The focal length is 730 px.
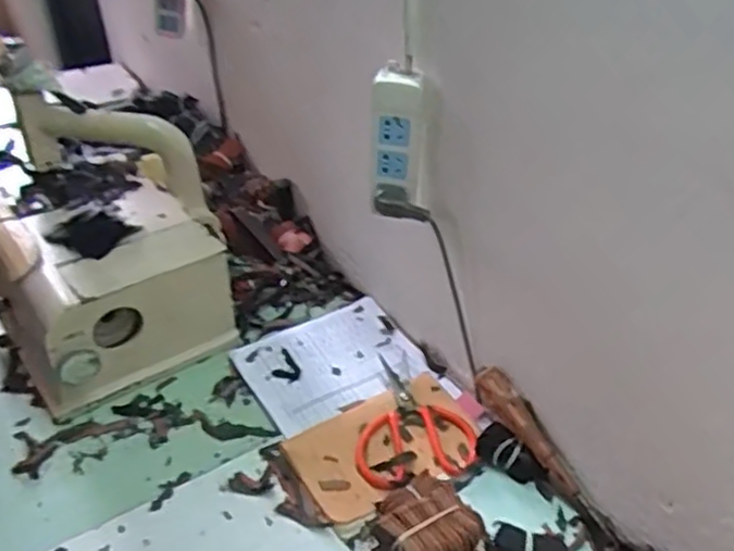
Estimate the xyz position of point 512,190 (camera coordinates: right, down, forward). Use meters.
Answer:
(0.159, -0.092, 0.782)

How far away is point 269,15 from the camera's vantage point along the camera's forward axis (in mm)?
998

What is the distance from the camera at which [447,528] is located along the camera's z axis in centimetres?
69.6

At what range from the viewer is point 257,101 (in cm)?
119.5

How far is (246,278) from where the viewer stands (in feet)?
3.501

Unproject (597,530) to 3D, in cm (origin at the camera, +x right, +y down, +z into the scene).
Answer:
(23.4, 25.8, 73.9)

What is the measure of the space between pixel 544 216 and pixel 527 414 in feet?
0.707

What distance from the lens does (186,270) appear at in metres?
0.904

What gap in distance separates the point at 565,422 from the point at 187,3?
33.32 inches

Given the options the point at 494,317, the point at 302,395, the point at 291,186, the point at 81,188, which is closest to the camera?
the point at 494,317

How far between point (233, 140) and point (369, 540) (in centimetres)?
72.7

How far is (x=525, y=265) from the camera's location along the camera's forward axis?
79.9 centimetres

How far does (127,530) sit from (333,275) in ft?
1.471

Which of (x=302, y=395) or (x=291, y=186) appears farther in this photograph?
(x=291, y=186)

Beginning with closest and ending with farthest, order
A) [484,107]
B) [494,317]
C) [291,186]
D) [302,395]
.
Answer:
[484,107], [494,317], [302,395], [291,186]

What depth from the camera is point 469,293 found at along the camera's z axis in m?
0.836

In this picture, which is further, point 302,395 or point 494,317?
point 302,395

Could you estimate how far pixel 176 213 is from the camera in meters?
0.960

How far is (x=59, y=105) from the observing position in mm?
930

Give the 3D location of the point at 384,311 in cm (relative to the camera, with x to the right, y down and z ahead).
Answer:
(2.5, 4.9, 102.3)

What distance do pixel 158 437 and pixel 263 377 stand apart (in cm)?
13.6

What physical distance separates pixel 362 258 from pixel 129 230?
0.307 meters

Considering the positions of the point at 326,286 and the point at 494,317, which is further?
the point at 326,286
